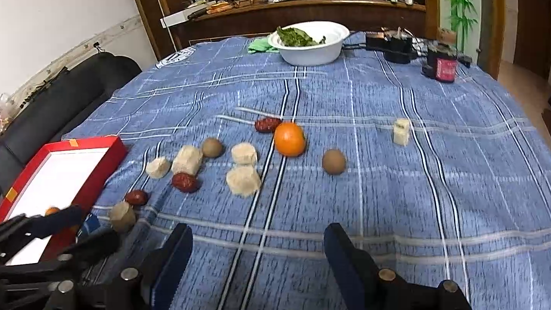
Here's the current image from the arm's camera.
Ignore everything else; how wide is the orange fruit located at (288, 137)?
2.8 centimeters

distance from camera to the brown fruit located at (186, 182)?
20.1 centimeters

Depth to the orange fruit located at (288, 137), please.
20.1 centimeters

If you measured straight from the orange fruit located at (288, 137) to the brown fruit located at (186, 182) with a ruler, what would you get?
9.7 centimeters

